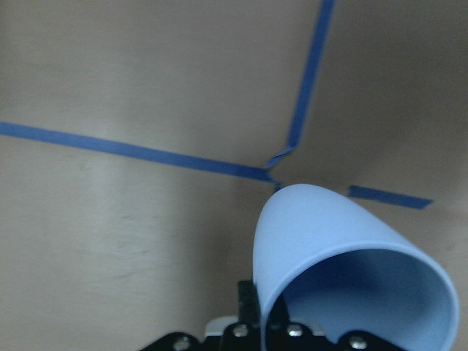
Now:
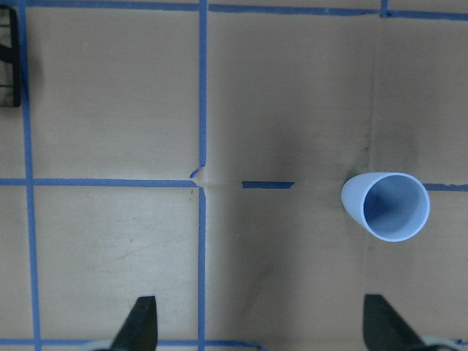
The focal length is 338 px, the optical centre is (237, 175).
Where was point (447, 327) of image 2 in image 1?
out of view
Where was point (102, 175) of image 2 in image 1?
[120, 136]
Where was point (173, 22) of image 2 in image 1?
out of view
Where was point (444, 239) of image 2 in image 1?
out of view
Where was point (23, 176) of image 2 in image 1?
out of view
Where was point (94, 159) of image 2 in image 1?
[111, 103]
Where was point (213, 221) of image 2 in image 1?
hidden
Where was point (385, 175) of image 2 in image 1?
out of view
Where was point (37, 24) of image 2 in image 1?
out of view
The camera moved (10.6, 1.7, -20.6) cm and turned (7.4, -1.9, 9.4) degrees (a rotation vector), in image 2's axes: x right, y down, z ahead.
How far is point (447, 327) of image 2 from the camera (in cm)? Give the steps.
In image 1: out of view, so can't triangulate
Estimated depth: about 51.0 cm
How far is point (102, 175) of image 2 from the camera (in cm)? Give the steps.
In image 1: (120, 136)
Lens distortion: small
With the camera's turn undone = (120, 136) rotated by (-7.4, 1.9, -9.4) degrees = (132, 198)
Parallax in x = 132 - 102 = 30 px
Pixels from centre = 132 - 237 = -105 px
Depth = (focal length * move right - pixels from centre * move ahead) / parallax = (338 * 10.6 - (-105) * (-20.6)) / 30 = (3582.8 - 2163) / 30 = 1419.8 / 30 = 47.3 cm
